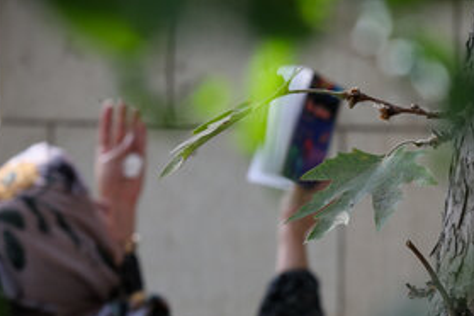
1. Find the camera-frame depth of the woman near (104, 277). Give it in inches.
114.0 inches
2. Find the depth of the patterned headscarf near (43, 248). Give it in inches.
111.3 inches
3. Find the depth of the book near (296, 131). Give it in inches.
91.5 inches
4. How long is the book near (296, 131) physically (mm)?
159 millimeters
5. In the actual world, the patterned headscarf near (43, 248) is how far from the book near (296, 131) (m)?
0.683 meters
